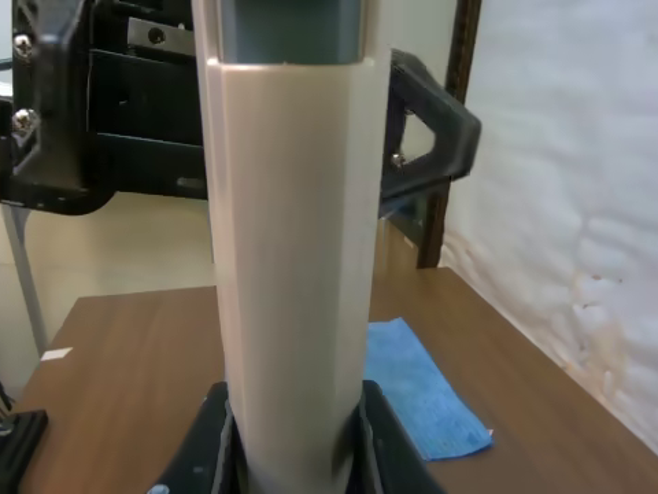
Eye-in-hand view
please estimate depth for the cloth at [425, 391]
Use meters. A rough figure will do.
~0.64 meters
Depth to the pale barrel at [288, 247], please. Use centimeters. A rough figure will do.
~6 centimeters
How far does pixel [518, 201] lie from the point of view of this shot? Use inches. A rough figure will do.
~31 inches
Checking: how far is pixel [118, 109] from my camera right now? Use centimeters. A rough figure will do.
~16 centimeters
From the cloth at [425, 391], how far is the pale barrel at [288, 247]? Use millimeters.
~631 millimeters
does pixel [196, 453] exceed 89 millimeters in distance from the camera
no
